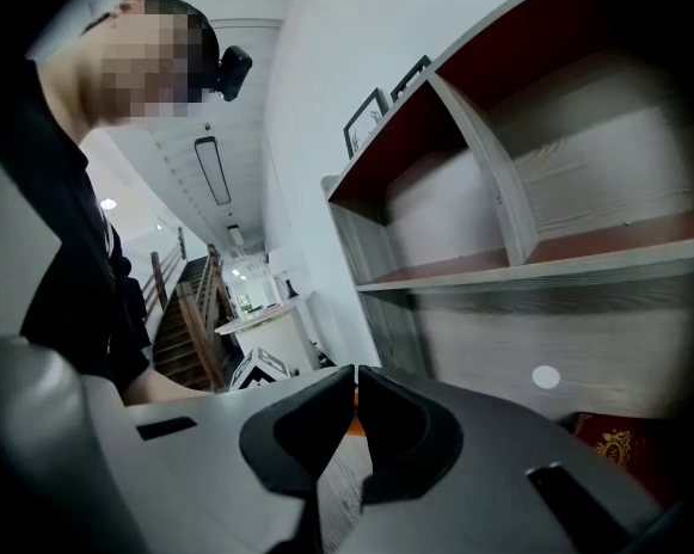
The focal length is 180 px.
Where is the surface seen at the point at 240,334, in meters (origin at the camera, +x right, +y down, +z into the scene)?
(-0.494, 0.264, 0.753)

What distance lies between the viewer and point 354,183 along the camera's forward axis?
0.34 meters

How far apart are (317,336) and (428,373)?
1.47m

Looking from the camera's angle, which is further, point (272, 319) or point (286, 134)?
point (286, 134)

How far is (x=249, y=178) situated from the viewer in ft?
7.54

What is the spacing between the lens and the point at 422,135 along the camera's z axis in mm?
221

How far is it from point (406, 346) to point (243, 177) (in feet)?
9.57

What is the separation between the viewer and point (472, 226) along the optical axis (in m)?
0.25

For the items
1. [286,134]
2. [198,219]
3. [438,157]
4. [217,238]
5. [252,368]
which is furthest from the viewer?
[217,238]

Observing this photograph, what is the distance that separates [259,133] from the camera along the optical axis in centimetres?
162.2

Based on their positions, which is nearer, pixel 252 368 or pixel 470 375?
pixel 252 368

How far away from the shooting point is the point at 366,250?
1.364 feet

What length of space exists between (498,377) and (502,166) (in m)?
0.37

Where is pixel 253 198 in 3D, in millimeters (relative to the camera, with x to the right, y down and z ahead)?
(-1628, -1359, 2848)

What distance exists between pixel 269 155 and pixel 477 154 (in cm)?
189.2

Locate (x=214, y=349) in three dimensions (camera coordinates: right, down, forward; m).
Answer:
(-1.975, 1.050, 2.252)

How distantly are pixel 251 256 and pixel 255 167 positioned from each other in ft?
8.84

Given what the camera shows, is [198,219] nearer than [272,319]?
No

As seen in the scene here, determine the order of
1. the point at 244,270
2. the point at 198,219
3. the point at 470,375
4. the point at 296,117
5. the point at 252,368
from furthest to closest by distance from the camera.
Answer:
the point at 244,270 > the point at 198,219 > the point at 296,117 > the point at 470,375 > the point at 252,368

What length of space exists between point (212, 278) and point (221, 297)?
1.504 ft

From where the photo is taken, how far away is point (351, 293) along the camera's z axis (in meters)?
0.74

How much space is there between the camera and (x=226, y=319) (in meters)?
3.08

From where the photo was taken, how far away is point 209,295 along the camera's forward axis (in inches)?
107.41
